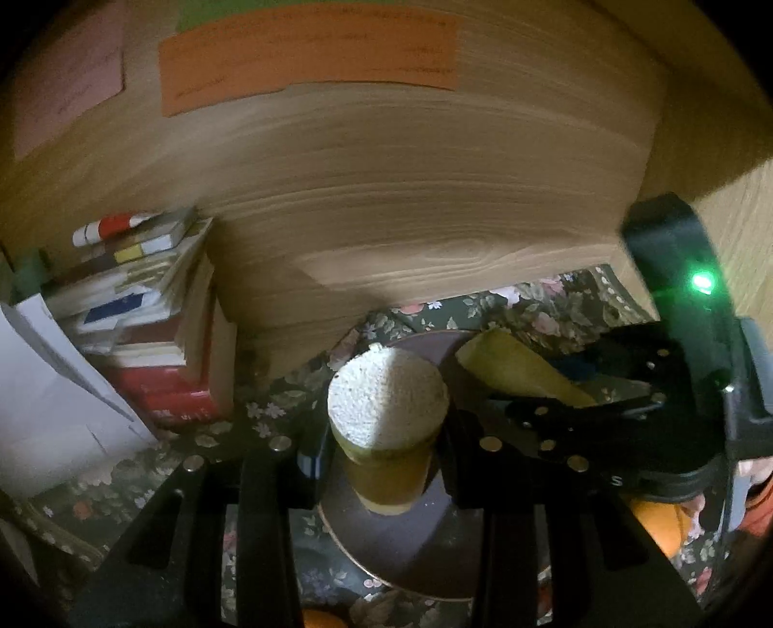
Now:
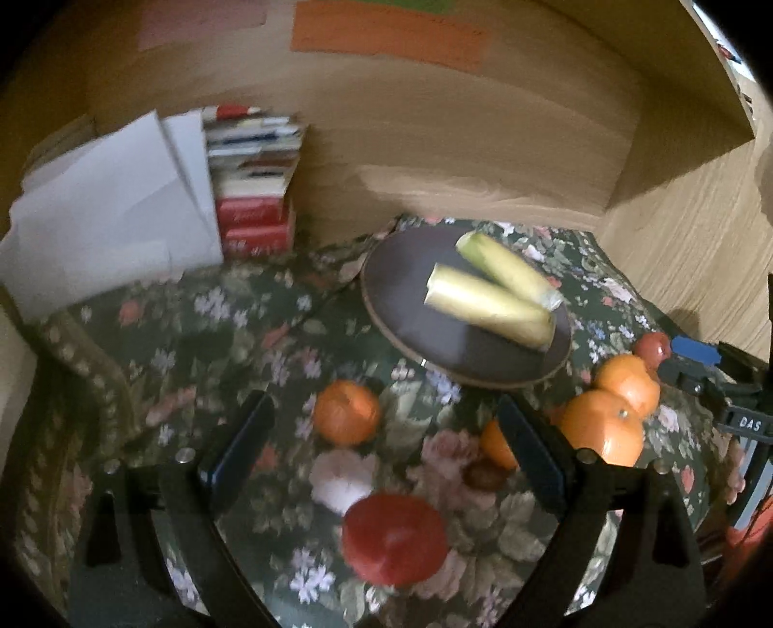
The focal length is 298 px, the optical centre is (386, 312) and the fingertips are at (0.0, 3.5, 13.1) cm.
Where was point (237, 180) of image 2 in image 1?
[127, 352]
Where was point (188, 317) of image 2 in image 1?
[134, 511]
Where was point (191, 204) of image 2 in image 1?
[88, 392]
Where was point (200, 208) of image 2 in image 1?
[100, 394]
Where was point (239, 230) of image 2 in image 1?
[157, 399]
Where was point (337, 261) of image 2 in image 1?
[286, 414]
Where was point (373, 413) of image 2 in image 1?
out of view
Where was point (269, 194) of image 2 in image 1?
[169, 364]
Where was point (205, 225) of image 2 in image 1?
[114, 408]
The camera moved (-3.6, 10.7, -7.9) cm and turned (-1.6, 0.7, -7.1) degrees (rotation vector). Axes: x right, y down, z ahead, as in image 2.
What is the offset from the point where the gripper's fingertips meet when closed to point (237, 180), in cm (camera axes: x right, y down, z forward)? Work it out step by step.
Match in image 1: (127, 352)
Lens distortion: too large to triangulate
Depth by eye ≈ 20.3 cm
Right of the camera ≈ -12.1 cm
Down from the camera ≈ -10.7 cm
Offset = (right, down, depth) - fingertips = (-12.1, -10.7, 20.3) - (0.0, 3.5, 13.1) = (-12.1, -14.2, 7.2) cm
Between the fingers? no
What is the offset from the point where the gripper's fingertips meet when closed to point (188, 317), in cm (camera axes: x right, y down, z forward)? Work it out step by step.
Match in image 1: (134, 511)
Lens distortion: too large to triangulate
Depth by eye ≈ 18.8 cm
Right of the camera ≈ -14.9 cm
Down from the camera ≈ 0.4 cm
Offset = (right, down, depth) - fingertips = (-14.9, 0.4, 18.8) - (0.0, 3.5, 13.1) = (-14.9, -3.1, 5.7) cm
Between the fingers? no
